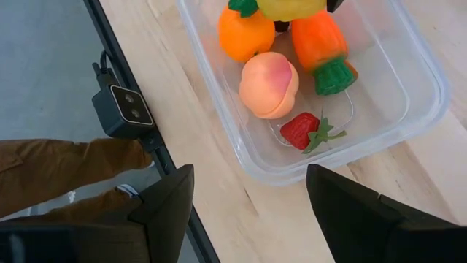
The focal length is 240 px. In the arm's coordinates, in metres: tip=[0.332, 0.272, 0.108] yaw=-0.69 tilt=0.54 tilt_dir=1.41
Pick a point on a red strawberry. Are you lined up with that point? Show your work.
Red strawberry: pixel (295, 130)
Where the gripper would land: (280, 164)
Offset right in the image ~ 0.016 m
Offset up in the image ~ 0.030 m
Image right, in the arm's axes = (cos(yaw), sin(yaw)) = (cos(-0.69), sin(-0.69)) = (0.771, -0.637)
Image up, in the arm's axes = (-sin(yaw), cos(yaw)) = (0.637, 0.771)
Move = offset right * image right + offset up * image up = 0.016 * (0.771, -0.637) + 0.030 * (0.637, 0.771) = (0.031, 0.013) m
Goal = tip + move = (0.332, 0.272) + (0.031, 0.013) = (0.363, 0.285) m
Length of the move = sqrt(0.031**2 + 0.013**2) = 0.034 m
Lined up (within 0.02 m)? 0.034 >= 0.02, so no
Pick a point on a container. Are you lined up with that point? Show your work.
Container: pixel (392, 103)
Where the gripper would land: (280, 164)
Offset right in the image ~ 0.098 m
Offset up in the image ~ 0.054 m
Image right, in the arm's axes = (cos(yaw), sin(yaw)) = (cos(-0.69), sin(-0.69)) = (0.771, -0.637)
Image up, in the arm's axes = (-sin(yaw), cos(yaw)) = (0.637, 0.771)
Move = offset right * image right + offset up * image up = 0.098 * (0.771, -0.637) + 0.054 * (0.637, 0.771) = (0.110, -0.021) m
Goal = tip + move = (0.332, 0.272) + (0.110, -0.021) = (0.442, 0.251) m
Length of the move = sqrt(0.110**2 + (-0.021)**2) = 0.112 m
Lined up (within 0.02 m)? 0.112 >= 0.02, so no
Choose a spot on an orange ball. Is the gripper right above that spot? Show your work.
Orange ball: pixel (246, 33)
Where the gripper would land: (280, 164)
Offset right in the image ~ -0.021 m
Offset up in the image ~ 0.111 m
Image right, in the arm's axes = (cos(yaw), sin(yaw)) = (cos(-0.69), sin(-0.69)) = (0.771, -0.637)
Image up, in the arm's axes = (-sin(yaw), cos(yaw)) = (0.637, 0.771)
Move = offset right * image right + offset up * image up = -0.021 * (0.771, -0.637) + 0.111 * (0.637, 0.771) = (0.055, 0.099) m
Goal = tip + move = (0.332, 0.272) + (0.055, 0.099) = (0.387, 0.371) m
Length of the move = sqrt(0.055**2 + 0.099**2) = 0.113 m
Lined up (within 0.02 m)? 0.113 >= 0.02, so no
